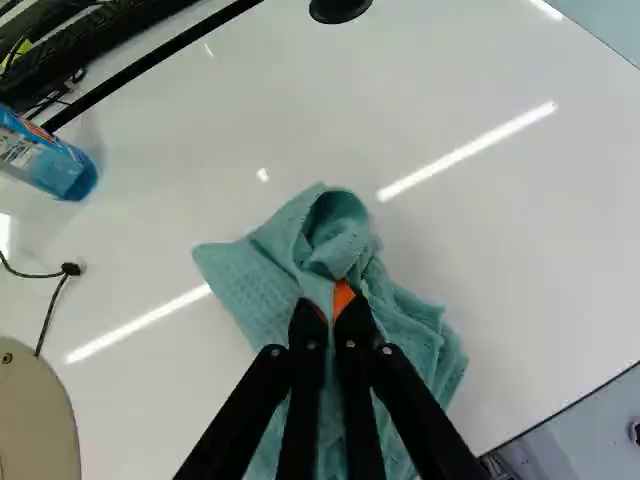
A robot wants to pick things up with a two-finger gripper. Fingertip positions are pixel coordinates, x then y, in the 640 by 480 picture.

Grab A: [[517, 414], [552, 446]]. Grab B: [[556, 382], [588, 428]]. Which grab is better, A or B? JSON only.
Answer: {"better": "A", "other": "misses"}

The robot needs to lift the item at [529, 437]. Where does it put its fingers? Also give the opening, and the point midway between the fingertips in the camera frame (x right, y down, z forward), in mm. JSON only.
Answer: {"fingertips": [[517, 411], [552, 450]], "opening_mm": 31, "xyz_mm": [143, 127, 161]}

